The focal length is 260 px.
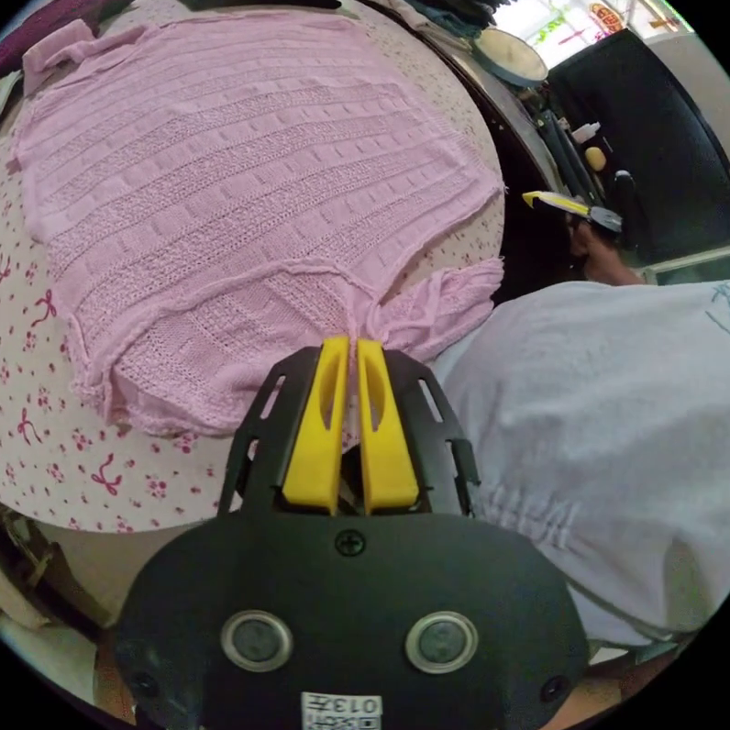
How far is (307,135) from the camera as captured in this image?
187 millimetres

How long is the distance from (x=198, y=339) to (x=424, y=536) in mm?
177

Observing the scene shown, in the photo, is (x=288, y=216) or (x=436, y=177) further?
(x=436, y=177)

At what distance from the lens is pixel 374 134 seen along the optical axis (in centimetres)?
22.6

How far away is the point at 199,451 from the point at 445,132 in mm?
518

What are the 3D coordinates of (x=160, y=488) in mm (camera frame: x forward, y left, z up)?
(140, 146, -94)

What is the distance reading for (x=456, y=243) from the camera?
0.925 ft

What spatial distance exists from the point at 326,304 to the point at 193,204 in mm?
136

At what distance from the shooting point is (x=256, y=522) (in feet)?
0.166

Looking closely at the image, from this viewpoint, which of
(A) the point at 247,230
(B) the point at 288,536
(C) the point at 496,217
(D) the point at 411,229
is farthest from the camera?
(C) the point at 496,217

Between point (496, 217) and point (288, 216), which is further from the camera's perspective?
point (496, 217)

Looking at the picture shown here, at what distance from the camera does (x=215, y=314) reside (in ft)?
0.536

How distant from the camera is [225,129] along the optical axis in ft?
0.490

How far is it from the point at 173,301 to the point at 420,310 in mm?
203

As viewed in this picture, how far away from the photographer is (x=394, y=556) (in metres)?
0.047

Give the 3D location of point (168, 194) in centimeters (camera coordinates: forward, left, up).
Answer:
(13.6, 15.3, 12.9)

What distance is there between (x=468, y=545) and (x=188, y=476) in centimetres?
18.6

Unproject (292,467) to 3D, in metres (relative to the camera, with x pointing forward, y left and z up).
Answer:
(0.069, 0.021, -0.029)

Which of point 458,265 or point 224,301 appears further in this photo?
point 458,265

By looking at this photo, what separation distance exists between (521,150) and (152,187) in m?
0.769

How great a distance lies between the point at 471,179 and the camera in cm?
31.4

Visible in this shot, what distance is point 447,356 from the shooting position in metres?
0.250

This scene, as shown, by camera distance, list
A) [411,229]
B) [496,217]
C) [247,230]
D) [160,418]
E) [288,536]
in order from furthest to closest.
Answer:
1. [496,217]
2. [411,229]
3. [247,230]
4. [160,418]
5. [288,536]
